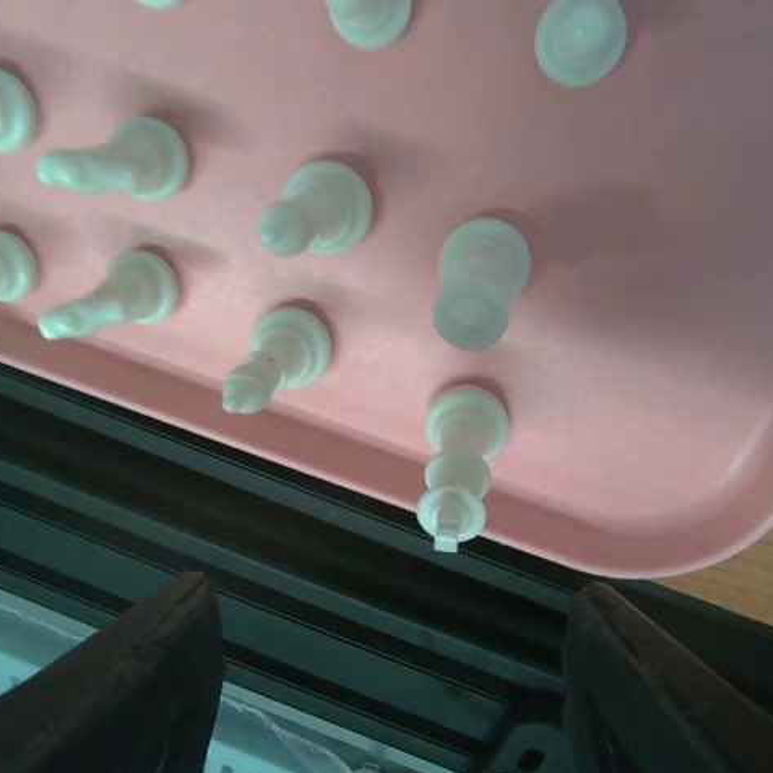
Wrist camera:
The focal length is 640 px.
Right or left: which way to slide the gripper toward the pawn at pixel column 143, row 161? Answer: left
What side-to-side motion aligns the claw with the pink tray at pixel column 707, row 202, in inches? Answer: 2.3 in right
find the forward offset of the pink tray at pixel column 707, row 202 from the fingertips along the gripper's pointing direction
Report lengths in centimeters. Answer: 5.7 cm
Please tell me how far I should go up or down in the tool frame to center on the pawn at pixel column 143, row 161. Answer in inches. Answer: 2.3 in up
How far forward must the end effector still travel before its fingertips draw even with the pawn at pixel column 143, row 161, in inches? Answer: 2.5 in
